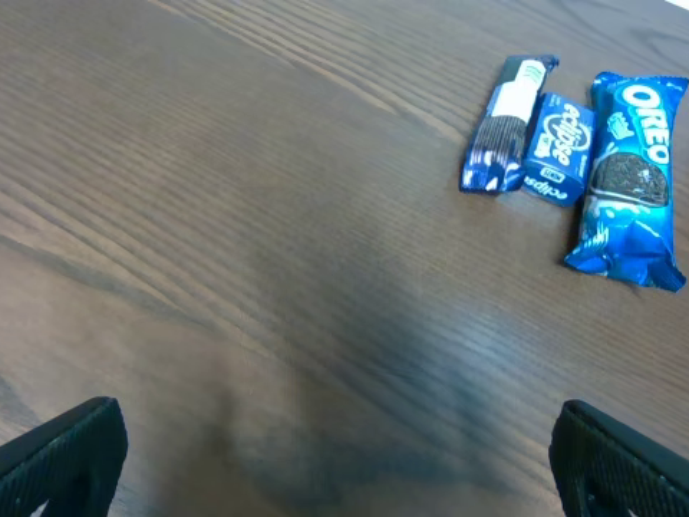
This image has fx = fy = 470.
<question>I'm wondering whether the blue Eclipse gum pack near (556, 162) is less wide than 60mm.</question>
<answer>Yes</answer>
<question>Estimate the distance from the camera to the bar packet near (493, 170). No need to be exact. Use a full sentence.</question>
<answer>Along the camera's viewing axis, the bar packet near (493, 170) is 258mm out.</answer>
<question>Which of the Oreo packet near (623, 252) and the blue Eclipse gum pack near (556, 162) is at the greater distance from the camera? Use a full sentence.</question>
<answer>Comparing the blue Eclipse gum pack near (556, 162) and the Oreo packet near (623, 252), the more distant object is the blue Eclipse gum pack.</answer>
